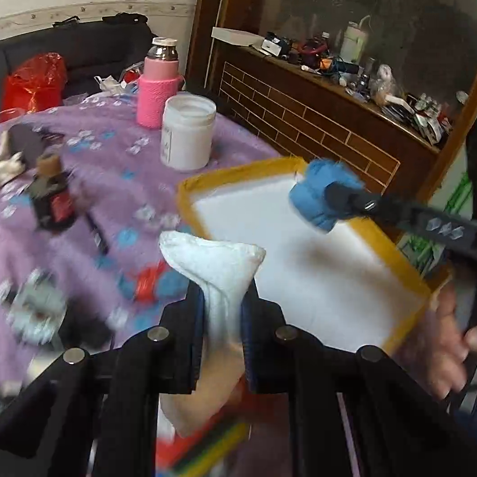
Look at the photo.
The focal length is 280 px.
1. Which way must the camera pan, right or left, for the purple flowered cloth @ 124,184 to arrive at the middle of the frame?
left
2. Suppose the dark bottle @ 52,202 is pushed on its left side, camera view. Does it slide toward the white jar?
yes
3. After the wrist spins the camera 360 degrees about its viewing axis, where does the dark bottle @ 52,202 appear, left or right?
left
